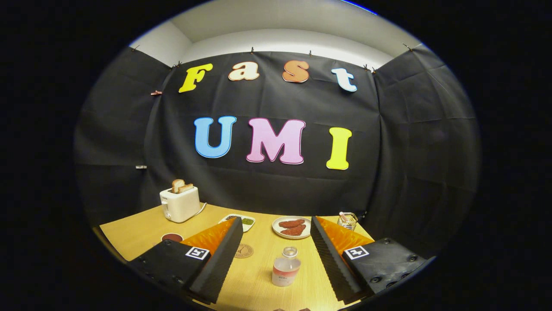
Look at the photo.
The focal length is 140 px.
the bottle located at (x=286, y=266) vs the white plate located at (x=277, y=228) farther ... The white plate.
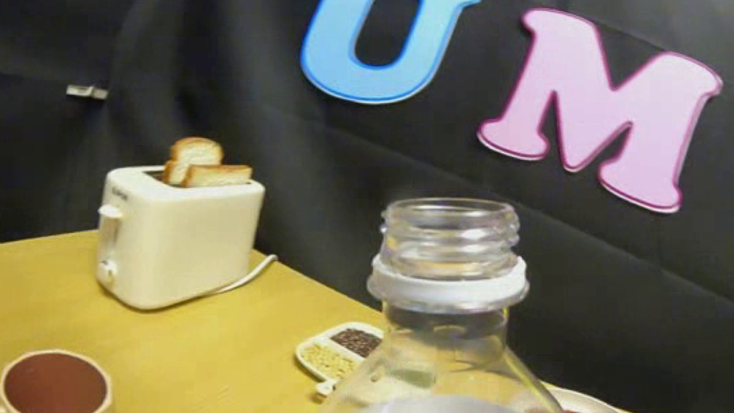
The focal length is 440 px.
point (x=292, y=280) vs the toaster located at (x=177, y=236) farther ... Point (x=292, y=280).
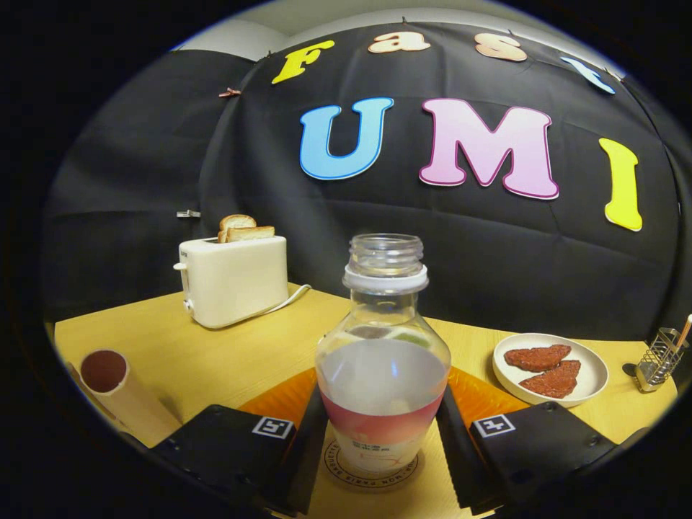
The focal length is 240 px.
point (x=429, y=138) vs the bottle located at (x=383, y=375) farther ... Point (x=429, y=138).
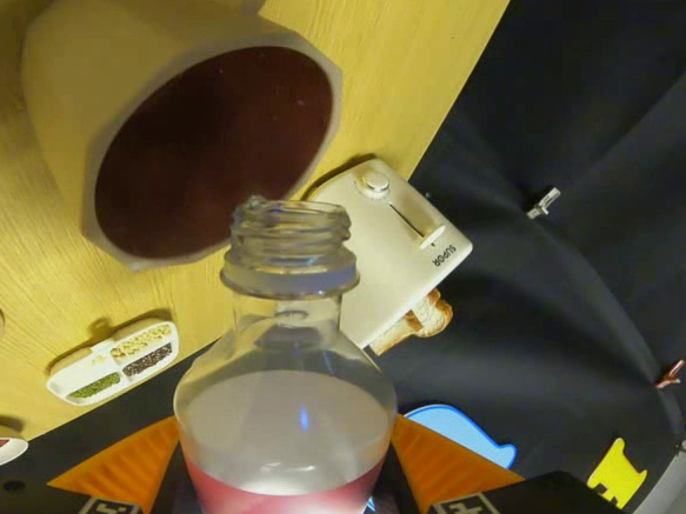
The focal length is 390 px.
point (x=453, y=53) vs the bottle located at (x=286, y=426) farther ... Point (x=453, y=53).
